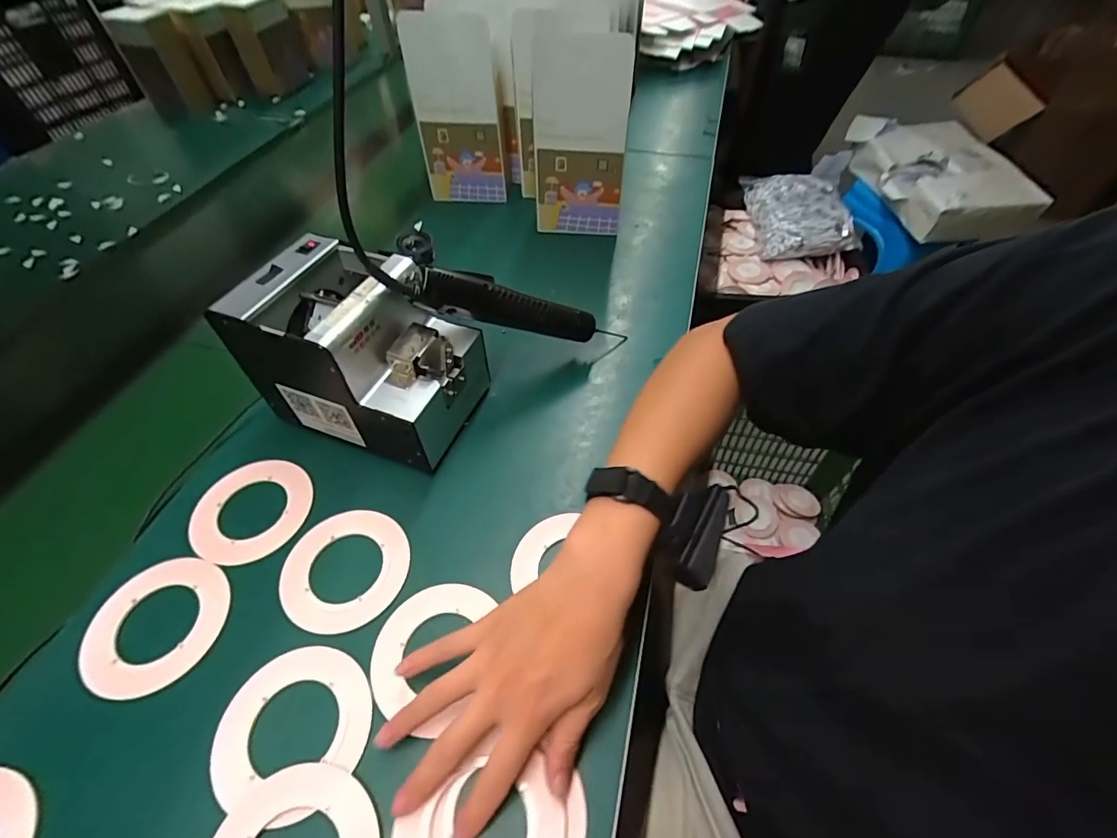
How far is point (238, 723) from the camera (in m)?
0.331
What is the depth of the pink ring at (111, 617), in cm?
37.5
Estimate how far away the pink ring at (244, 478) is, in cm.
43.6
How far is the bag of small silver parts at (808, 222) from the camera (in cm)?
128.9
